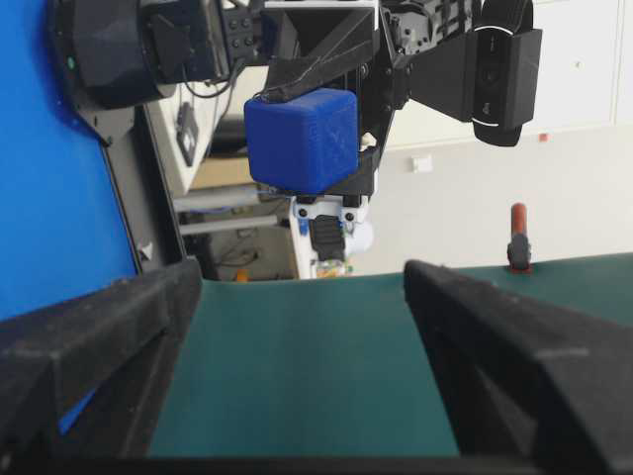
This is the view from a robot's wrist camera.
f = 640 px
Question: Determine the distance from the surface at column 608, row 25 to the block @ column 301, row 139.
Answer: 3.05 m.

Question: Depth of the block @ column 301, row 139 from the viewer?
Answer: 0.28 m.

Question: Is the camera closer to the surface at column 384, row 102 than to the surface at column 380, row 245?
Answer: Yes.

Question: I want to know how far the surface at column 608, row 25 is from the camera.
Answer: 2.86 m.

Question: Give me the depth of the surface at column 613, row 414.
Answer: 0.08 m.

Question: Is it the surface at column 228, row 188 or the surface at column 580, row 135 that's farther from the camera?
Answer: The surface at column 580, row 135.

Question: Determine the distance from the surface at column 466, row 139 to the surface at column 380, row 245.
Answer: 0.66 m.

